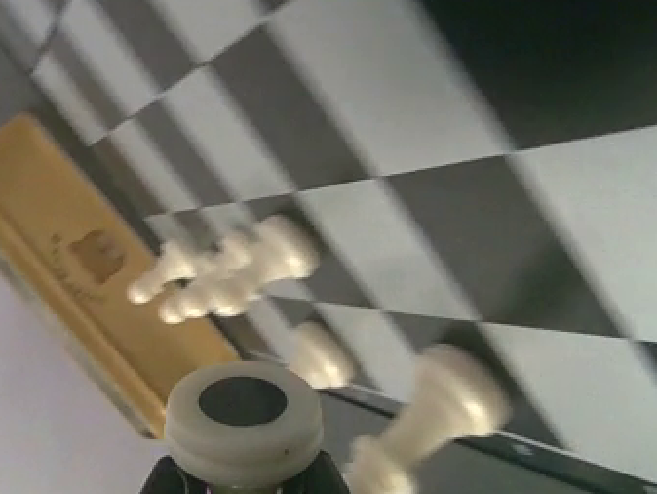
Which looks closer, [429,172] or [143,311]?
[429,172]

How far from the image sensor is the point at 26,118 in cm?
37.3

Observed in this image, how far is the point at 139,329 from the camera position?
0.367 meters

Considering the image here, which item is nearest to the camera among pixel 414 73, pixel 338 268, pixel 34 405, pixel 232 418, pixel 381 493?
pixel 232 418

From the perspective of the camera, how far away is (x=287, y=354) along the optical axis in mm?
248

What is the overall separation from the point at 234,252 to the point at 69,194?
210mm

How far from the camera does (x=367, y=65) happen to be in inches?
4.30

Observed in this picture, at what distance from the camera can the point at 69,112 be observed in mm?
249

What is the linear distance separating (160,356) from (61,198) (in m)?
0.094

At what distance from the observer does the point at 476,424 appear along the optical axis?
147 mm

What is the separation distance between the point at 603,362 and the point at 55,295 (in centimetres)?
29.6

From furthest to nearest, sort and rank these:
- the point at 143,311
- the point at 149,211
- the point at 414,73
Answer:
the point at 143,311, the point at 149,211, the point at 414,73

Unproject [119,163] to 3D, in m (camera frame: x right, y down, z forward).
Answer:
(-0.068, -0.027, 0.243)

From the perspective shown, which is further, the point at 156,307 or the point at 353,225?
the point at 156,307

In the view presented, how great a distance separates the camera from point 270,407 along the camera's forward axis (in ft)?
0.275

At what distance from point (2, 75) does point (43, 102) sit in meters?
0.045

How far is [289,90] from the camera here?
0.130 m

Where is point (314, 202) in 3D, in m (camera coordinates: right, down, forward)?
(-0.003, -0.009, 0.152)

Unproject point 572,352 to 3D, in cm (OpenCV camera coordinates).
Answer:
(3.7, 1.6, 12.3)

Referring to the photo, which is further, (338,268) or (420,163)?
(338,268)

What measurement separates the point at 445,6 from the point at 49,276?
12.25 inches

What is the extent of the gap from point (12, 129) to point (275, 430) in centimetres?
33.9

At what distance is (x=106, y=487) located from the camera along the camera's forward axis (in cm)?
73.4
